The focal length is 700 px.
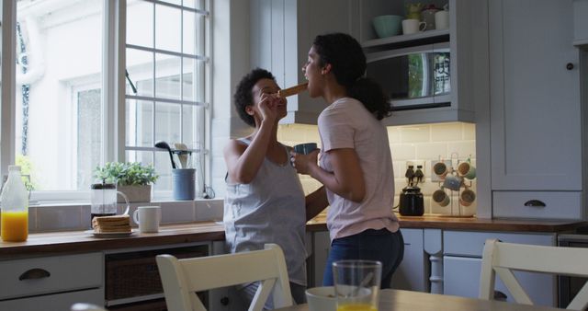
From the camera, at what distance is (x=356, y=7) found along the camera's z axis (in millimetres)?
4184

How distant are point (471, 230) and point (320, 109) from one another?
3.62 feet

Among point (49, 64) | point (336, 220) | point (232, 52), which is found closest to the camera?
point (336, 220)

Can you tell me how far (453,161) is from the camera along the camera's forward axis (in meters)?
4.14

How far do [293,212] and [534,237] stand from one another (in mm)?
1233

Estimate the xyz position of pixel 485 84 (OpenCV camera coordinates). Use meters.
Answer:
(1.03, -0.38, 3.76)

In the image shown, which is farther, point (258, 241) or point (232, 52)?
point (232, 52)

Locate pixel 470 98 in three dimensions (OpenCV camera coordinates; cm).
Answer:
(96, -31, 380)

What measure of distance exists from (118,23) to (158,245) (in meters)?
1.43

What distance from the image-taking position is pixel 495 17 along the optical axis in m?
3.75

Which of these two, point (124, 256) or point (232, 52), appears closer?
point (124, 256)

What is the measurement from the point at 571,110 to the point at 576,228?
0.58 meters

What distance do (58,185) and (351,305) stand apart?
2.62m

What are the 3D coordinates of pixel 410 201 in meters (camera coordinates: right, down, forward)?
(0.67, 0.27, 4.02)

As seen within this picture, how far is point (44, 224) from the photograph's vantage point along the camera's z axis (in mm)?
3033

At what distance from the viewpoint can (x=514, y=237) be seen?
328 cm

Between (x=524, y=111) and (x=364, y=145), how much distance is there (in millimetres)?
1791

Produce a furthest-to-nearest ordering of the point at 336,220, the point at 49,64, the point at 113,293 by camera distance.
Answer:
1. the point at 49,64
2. the point at 113,293
3. the point at 336,220

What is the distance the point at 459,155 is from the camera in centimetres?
411

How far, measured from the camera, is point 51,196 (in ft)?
10.8

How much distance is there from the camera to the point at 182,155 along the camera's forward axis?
143 inches

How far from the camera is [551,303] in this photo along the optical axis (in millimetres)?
3145

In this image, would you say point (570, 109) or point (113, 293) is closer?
point (113, 293)
